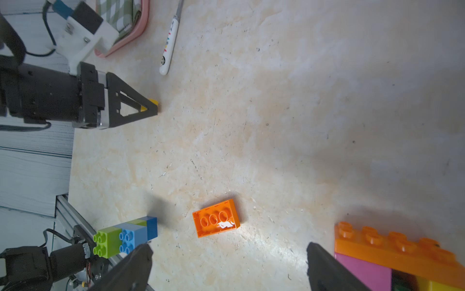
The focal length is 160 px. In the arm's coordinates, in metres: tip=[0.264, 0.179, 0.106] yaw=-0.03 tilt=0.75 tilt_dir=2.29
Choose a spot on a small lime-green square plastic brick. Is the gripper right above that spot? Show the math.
Small lime-green square plastic brick: pixel (105, 238)
Where the gripper would land: (277, 210)
Offset right in the picture ≈ -0.215 m
Offset up in the picture ≈ -0.049 m
Picture right, in the arm's axes = (cos(yaw), sin(yaw)) = (cos(-0.03), sin(-0.03)) = (1.000, -0.030)
Picture up, in the arm's axes = (-sin(yaw), cos(yaw)) = (0.030, 1.000)
Move = offset right × picture right + offset up × picture up = -0.215 × (1.000, -0.030) + (-0.049) × (0.030, 1.000) = (-0.216, -0.043) m
New position = tip + move = (0.264, 0.179) + (-0.216, -0.043) = (0.048, 0.136) m
Distance to move = √((-0.216)² + (-0.043)²) = 0.220 m
Lined up (within 0.02 m)? 0.220 ≥ 0.02, so no
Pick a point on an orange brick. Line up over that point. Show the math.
Orange brick: pixel (420, 259)
Where the gripper would land: (277, 210)
Offset right in the picture ≈ 0.096 m
Offset up in the picture ≈ -0.008 m
Picture right, in the arm's axes = (cos(yaw), sin(yaw)) = (cos(-0.03), sin(-0.03)) = (1.000, -0.030)
Picture up, in the arm's axes = (-sin(yaw), cos(yaw)) = (0.030, 1.000)
Move = offset right × picture right + offset up × picture up = 0.096 × (1.000, -0.030) + (-0.008) × (0.030, 1.000) = (0.096, -0.011) m
New position = tip + move = (0.264, 0.179) + (0.096, -0.011) = (0.360, 0.168) m
Distance to move = √(0.096² + (-0.011)²) = 0.097 m
Lined up before moving (within 0.02 m)? 0.097 ≥ 0.02, so no
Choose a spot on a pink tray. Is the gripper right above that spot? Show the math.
Pink tray: pixel (141, 24)
Where the gripper would land: (277, 210)
Offset right in the picture ≈ -0.249 m
Offset up in the picture ≈ 0.290 m
Picture right, in the arm's axes = (cos(yaw), sin(yaw)) = (cos(-0.03), sin(-0.03)) = (1.000, -0.030)
Picture up, in the arm's axes = (-sin(yaw), cos(yaw)) = (0.030, 1.000)
Move = offset right × picture right + offset up × picture up = -0.249 × (1.000, -0.030) + 0.290 × (0.030, 1.000) = (-0.240, 0.297) m
New position = tip + move = (0.264, 0.179) + (-0.240, 0.297) = (0.024, 0.476) m
Distance to move = √((-0.240)² + 0.297²) = 0.382 m
Lined up (within 0.02 m)? 0.382 ≥ 0.02, so no
